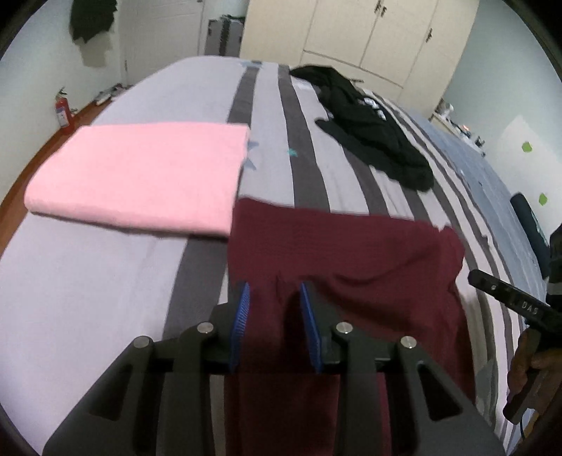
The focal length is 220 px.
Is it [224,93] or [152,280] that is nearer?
[152,280]

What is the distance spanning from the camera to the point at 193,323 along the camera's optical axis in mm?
146

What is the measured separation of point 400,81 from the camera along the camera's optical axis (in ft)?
3.632

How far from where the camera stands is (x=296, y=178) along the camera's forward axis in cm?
26.3

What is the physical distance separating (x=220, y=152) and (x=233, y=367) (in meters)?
0.216

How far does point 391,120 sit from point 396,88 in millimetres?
1236

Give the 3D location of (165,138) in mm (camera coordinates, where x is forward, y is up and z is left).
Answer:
(230, 115, 139)

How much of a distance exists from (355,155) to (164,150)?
0.294 meters

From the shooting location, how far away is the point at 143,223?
17.2 cm

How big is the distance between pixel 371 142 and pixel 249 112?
0.232m

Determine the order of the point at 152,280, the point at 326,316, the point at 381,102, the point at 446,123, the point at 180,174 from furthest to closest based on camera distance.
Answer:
the point at 446,123, the point at 381,102, the point at 180,174, the point at 152,280, the point at 326,316

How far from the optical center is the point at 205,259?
180 mm

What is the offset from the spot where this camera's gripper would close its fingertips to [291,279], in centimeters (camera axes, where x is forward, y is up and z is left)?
(3.6, -0.5, -1.2)

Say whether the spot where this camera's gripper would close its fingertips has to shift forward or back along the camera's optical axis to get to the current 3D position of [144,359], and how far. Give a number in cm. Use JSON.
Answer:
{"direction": "back", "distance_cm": 7.5}

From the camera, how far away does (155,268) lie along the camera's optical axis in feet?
0.542

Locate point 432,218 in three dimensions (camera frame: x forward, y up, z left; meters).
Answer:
(0.289, 0.018, -0.259)

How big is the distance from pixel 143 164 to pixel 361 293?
0.841 ft

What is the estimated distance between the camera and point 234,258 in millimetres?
167

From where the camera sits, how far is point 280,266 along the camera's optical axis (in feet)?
0.565

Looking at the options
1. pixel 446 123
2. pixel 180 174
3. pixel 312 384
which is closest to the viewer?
pixel 312 384

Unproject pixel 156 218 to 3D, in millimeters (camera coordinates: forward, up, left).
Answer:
(174, 10, 106)

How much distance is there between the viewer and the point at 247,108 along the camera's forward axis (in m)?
0.363

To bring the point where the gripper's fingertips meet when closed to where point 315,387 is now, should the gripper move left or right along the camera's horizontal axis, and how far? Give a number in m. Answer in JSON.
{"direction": "right", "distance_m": 0.029}

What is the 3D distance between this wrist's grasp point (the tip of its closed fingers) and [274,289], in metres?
0.032

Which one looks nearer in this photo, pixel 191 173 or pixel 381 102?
pixel 191 173

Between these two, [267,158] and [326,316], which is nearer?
[326,316]

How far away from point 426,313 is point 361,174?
0.221 metres
